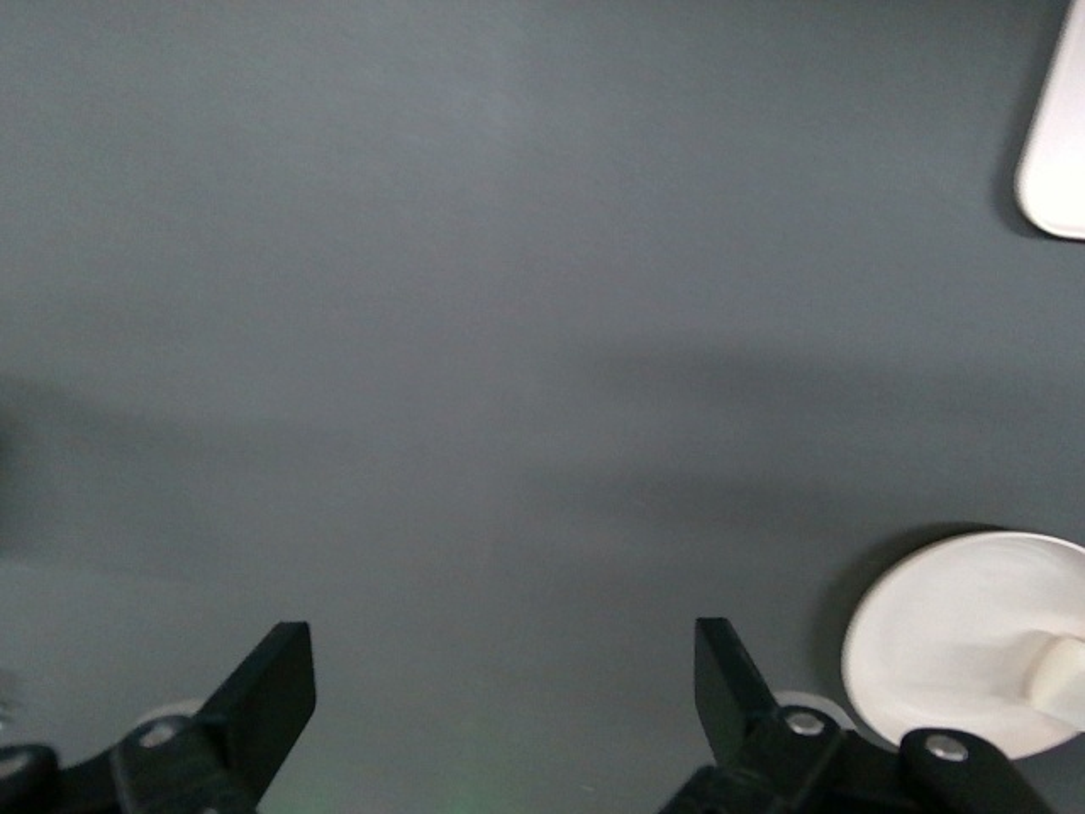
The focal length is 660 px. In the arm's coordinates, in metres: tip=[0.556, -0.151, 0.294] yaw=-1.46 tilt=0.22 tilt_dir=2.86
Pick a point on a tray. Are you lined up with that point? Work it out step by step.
Tray: at (1060, 146)
Going straight down, the gripper lands at: (568, 381)
Gap right in the image ≈ 0.289 m
Gap up in the image ≈ 0.143 m
Image right, in the arm's axes = (cos(yaw), sin(yaw)) = (cos(-1.46), sin(-1.46)) = (0.111, -0.994)
Image up, in the arm's axes = (-sin(yaw), cos(yaw)) = (0.994, 0.111)
Move = gap right * image right + gap up * image up = 0.289 * (0.111, -0.994) + 0.143 * (0.994, 0.111) = (0.174, -0.271) m
Goal = tip + move = (0.556, -0.151) + (0.174, -0.271) = (0.730, -0.422) m
Length of the move = sqrt(0.174^2 + (-0.271)^2) = 0.322 m
Lined up (within 0.02 m)? 0.322 >= 0.02, so no
